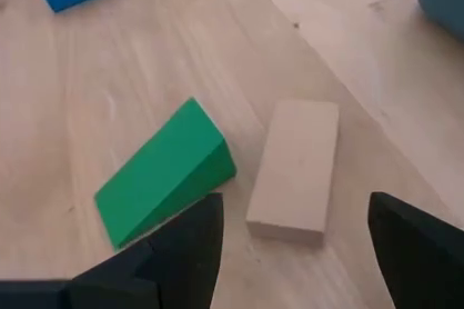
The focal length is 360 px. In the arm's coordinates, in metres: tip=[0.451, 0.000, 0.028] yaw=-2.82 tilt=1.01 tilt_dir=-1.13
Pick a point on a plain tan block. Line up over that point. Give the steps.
Plain tan block: at (286, 215)
Spot straight below the gripper: (300, 233)
Error right in the image ≈ -0.005 m
Error up in the image ≈ 0.007 m
Image right, in the arm's axes = (cos(yaw), sin(yaw)) = (cos(-2.82), sin(-2.82)) = (-0.949, -0.316)
Image up, in the arm's axes = (-sin(yaw), cos(yaw)) = (0.316, -0.949)
Move = error right · image right + error up · image up = -0.005 · (-0.949, -0.316) + 0.007 · (0.316, -0.949) = (0.007, -0.005) m
New position = tip + move = (0.451, 0.000) + (0.007, -0.005) = (0.458, -0.005) m
Length of the move = √(0.007² + (-0.005)²) = 0.009 m
Lined up before the move (within 0.02 m)? 0.009 < 0.02, so yes
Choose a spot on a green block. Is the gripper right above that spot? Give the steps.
Green block: at (181, 165)
Spot straight below the gripper: (300, 233)
Error right in the image ≈ -0.046 m
Error up in the image ≈ 0.028 m
Image right, in the arm's axes = (cos(yaw), sin(yaw)) = (cos(-2.82), sin(-2.82)) = (-0.949, -0.316)
Image up, in the arm's axes = (-sin(yaw), cos(yaw)) = (0.316, -0.949)
Move = error right · image right + error up · image up = -0.046 · (-0.949, -0.316) + 0.028 · (0.316, -0.949) = (0.053, -0.012) m
New position = tip + move = (0.451, 0.000) + (0.053, -0.012) = (0.504, -0.012) m
Length of the move = √(0.053² + (-0.012)²) = 0.054 m
Lined up (within 0.02 m)? 0.054 ≥ 0.02, so no
